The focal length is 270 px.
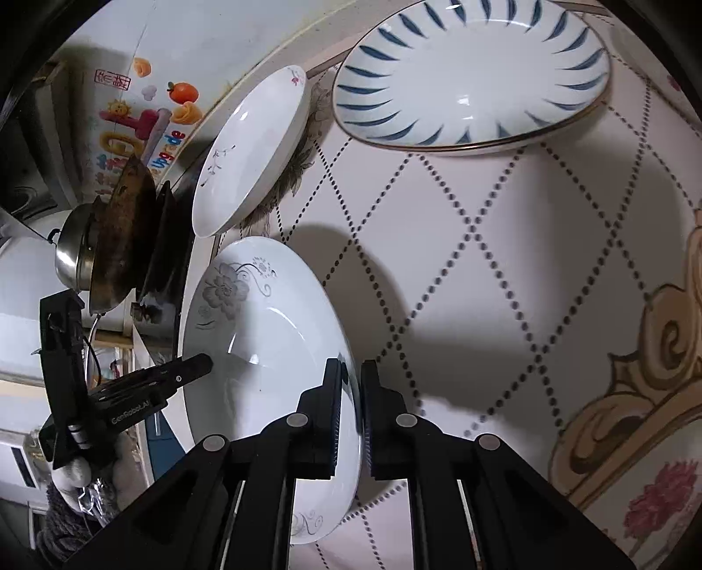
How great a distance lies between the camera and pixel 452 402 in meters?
0.098

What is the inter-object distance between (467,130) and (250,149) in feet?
0.828

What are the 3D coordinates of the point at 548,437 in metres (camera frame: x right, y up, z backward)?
(0.074, -0.052, -0.071)

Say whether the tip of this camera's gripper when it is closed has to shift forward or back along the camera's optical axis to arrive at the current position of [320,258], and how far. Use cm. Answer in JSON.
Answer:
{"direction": "forward", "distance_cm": 2.9}

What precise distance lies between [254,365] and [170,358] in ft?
0.893

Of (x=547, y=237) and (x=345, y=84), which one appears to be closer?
(x=547, y=237)

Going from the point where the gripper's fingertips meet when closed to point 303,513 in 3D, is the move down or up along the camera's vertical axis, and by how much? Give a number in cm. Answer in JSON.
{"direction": "down", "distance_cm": 9.3}

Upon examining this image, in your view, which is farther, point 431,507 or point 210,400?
point 210,400

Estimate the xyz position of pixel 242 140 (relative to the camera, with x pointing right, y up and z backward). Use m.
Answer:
(-0.132, 0.195, -0.272)

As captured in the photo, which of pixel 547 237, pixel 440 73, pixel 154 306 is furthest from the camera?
pixel 154 306

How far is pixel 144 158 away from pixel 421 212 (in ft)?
2.322

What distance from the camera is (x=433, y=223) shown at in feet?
0.377

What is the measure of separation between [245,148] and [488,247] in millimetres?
298

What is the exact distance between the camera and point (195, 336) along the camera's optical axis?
0.629 ft

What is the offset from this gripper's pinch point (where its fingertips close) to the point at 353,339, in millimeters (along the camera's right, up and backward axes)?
(1, 16, -5)

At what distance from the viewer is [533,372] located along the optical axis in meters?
0.080

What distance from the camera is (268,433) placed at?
6.5 cm

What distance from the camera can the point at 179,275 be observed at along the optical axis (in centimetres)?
34.9

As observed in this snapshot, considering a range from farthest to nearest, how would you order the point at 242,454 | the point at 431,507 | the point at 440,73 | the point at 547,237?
the point at 440,73 → the point at 547,237 → the point at 242,454 → the point at 431,507

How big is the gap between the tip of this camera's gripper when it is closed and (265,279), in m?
0.079

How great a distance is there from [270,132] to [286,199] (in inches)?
4.68

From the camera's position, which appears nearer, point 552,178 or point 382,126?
point 552,178

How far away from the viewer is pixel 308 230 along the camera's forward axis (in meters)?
0.170

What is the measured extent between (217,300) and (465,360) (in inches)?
6.74

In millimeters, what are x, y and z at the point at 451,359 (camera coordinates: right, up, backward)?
(41, -25, -102)

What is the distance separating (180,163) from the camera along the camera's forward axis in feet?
1.594

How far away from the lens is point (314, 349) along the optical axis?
0.447ft
